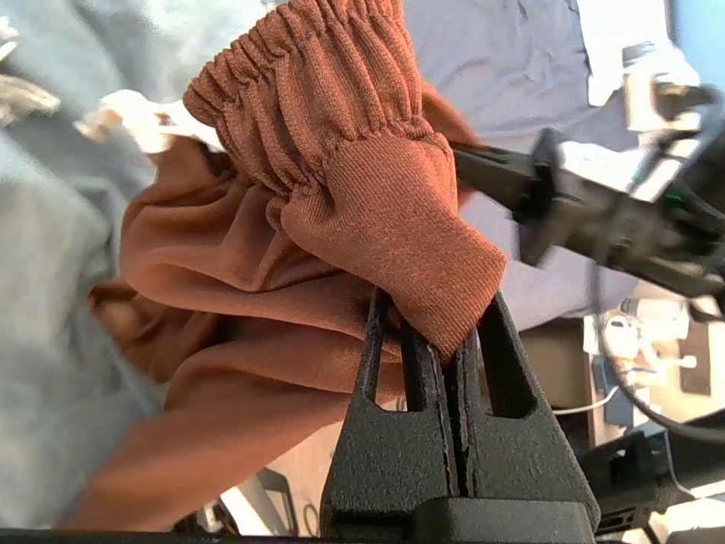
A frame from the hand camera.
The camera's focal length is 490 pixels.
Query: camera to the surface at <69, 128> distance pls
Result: 0.407m
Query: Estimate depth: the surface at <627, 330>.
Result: 1.302m
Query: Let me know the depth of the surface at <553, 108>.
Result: 1.044m
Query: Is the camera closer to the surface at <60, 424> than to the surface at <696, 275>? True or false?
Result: False
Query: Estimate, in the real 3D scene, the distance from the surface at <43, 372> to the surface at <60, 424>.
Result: 0.043m
